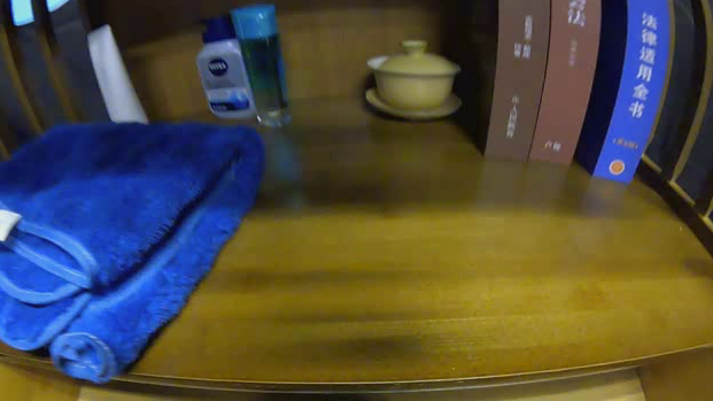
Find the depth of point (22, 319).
0.122 m.
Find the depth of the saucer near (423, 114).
0.314 m.
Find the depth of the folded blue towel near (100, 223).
0.141 m.
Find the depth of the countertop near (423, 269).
0.175 m.
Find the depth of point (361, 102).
0.375 m.
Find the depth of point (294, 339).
0.143 m.
